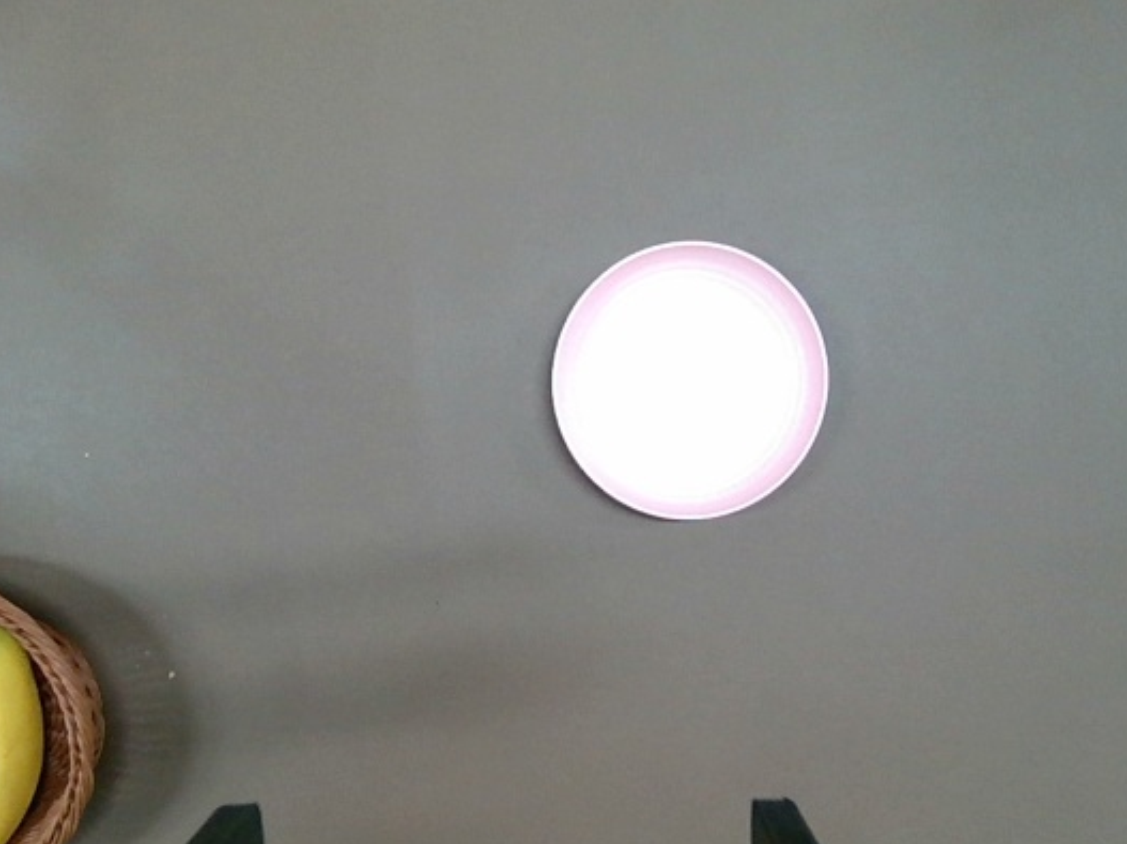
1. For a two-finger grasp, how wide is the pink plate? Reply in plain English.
19.5 centimetres
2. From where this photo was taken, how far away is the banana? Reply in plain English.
Approximately 58.6 centimetres.
